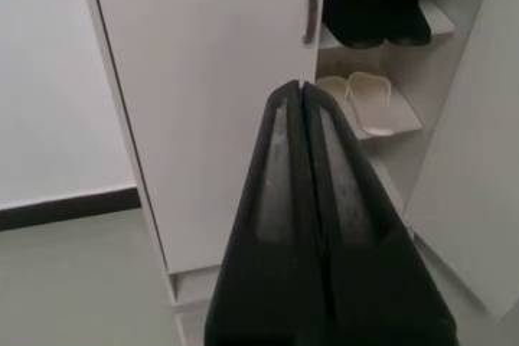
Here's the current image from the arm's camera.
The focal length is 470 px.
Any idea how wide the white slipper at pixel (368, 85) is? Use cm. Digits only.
7.6
